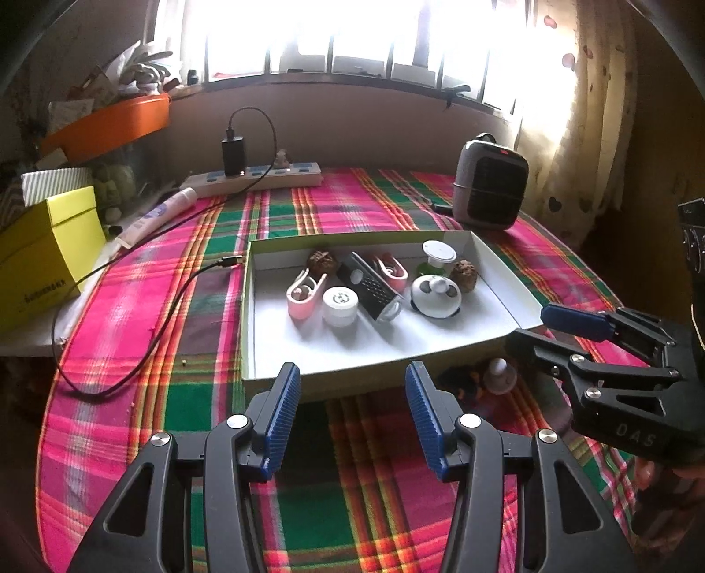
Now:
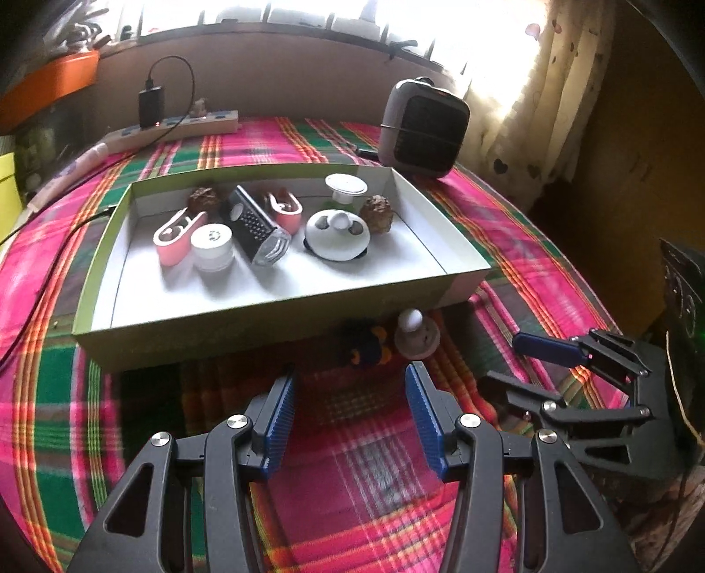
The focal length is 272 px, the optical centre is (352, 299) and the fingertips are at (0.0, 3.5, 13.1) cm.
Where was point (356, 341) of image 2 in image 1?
[461, 383]
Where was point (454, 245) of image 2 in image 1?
[526, 303]
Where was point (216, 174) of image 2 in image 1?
[329, 238]
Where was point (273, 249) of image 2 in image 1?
[391, 310]
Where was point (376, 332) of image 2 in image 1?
[473, 376]
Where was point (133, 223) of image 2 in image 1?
[253, 276]
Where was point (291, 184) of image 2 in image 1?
[392, 248]
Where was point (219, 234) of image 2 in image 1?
[348, 297]
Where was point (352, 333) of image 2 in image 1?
[457, 376]
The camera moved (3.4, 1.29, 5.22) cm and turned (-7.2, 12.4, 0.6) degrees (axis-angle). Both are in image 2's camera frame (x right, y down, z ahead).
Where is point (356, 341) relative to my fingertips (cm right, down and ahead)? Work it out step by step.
Same point in image 1: (461, 383)
Lens distortion: too large to triangulate
Depth by eye ≈ 13.3 cm
Right of the camera = (x - centre x) × depth / focal length = (356 - 352) × 13.3 / 272 = 0.2 cm
Down from the camera = (y - centre y) × depth / focal length = (341 - 299) × 13.3 / 272 = 2.1 cm
Offset = (right, down, depth) - fingertips = (0.2, 2.1, 13.3) - (0.0, 3.5, 13.1) = (0.2, -1.4, 0.2) cm
If I closed now, would that point be between the fingertips? maybe
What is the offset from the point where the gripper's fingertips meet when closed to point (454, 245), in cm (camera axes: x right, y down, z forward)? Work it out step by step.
Same point in image 1: (526, 303)
Lens distortion: too large to triangulate
Depth by eye ≈ 19.6 cm
Right of the camera ≈ 7.9 cm
Down from the camera ≈ -4.1 cm
Offset = (right, down, depth) - fingertips = (7.9, -4.1, 19.6) - (0.0, 3.5, 13.1) = (7.9, -7.6, 6.5) cm
If I closed now, would that point be between the fingertips? no
